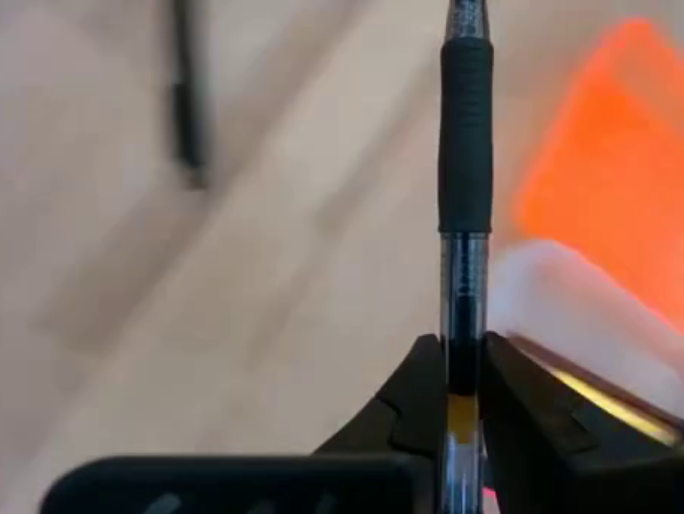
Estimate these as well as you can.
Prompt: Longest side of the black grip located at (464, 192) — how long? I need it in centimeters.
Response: Roughly 3.5 centimeters.

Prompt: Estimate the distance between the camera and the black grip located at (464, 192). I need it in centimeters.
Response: Roughly 8.7 centimeters.

